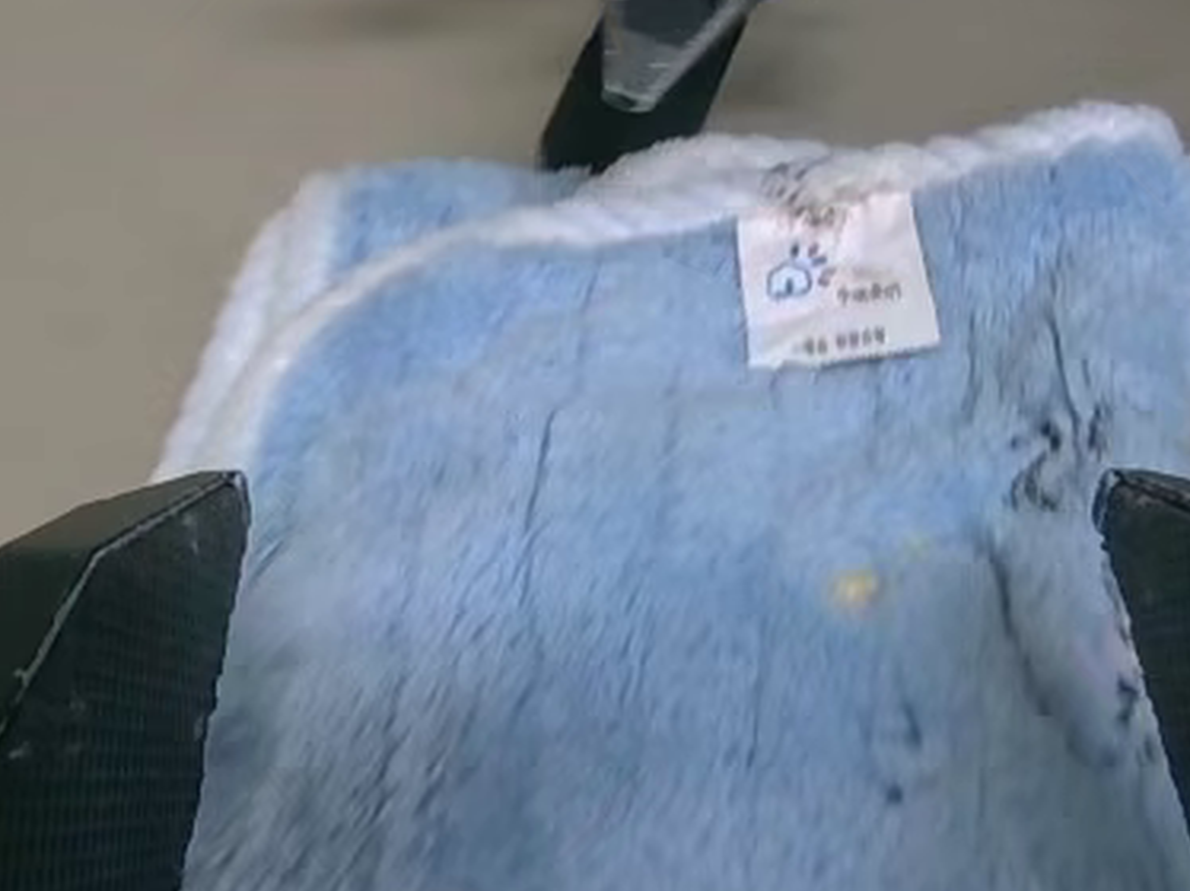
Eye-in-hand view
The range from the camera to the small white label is 15 centimetres.
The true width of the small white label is 2 centimetres.
